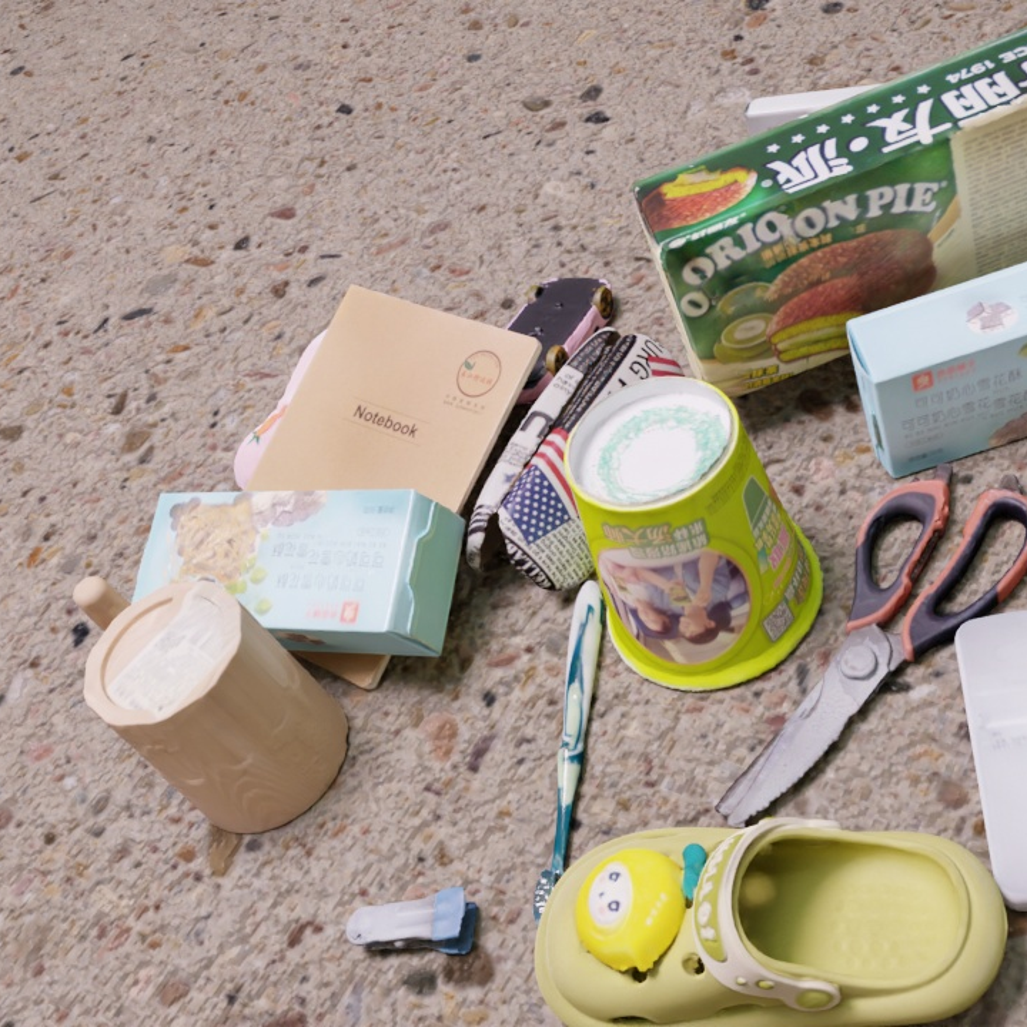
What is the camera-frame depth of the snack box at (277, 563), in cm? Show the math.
Opposite edges: (141, 559), (458, 573)
Real size across the line of sight: about 16.5 cm
Apparent size = sqrt((458 - 141)^2 + (573 - 559)^2) = 317 px
Focal length: about 1310 px
Distance = focal length * real size / apparent size = 1310 * 16.5 / 317 = 68.2 cm
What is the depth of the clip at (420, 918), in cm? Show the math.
Opposite edges: (345, 924), (477, 924)
Real size across the line of sight: about 5.8 cm
Apparent size = 477 - 345 = 132 px
Distance = focal length * real size / apparent size = 1310 * 5.8 / 132 = 57.6 cm
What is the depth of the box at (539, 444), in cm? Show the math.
Opposite edges: (642, 334), (529, 580)
Real size across the line of sight: about 14.6 cm
Apparent size = sqrt((642 - 529)^2 + (580 - 334)^2) = 271 px
Distance = focal length * real size / apparent size = 1310 * 14.6 / 271 = 70.6 cm
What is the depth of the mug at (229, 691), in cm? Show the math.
Opposite edges: (86, 577), (311, 806)
Real size across the line of sight: about 15.7 cm
Apparent size = sqrt((311 - 86)^2 + (806 - 577)^2) = 321 px
Distance = focal length * real size / apparent size = 1310 * 15.7 / 321 = 64.1 cm
